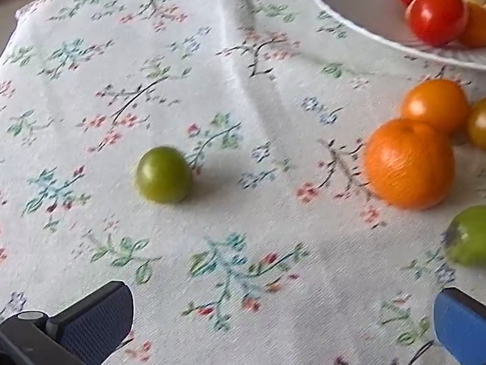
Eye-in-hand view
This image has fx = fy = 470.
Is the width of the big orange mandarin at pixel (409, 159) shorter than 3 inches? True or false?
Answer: True
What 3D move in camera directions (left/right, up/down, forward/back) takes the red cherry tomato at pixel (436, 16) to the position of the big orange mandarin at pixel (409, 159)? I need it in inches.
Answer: 1.4 inches left, 3.4 inches down, 2.1 inches back
